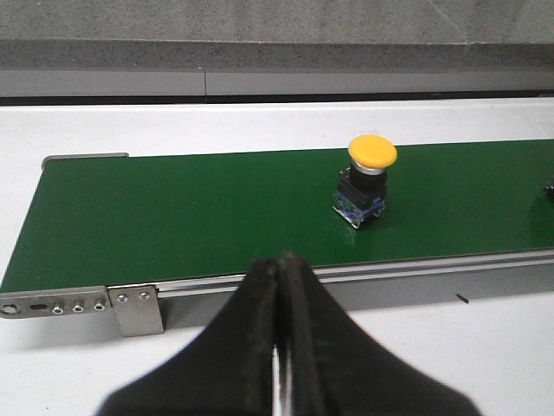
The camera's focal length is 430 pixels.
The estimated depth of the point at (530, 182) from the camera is 44.4 cm.
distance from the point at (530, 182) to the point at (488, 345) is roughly 17.4 cm
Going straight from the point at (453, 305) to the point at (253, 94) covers 39.0 cm.
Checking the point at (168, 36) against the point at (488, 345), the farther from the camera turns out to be the point at (168, 36).
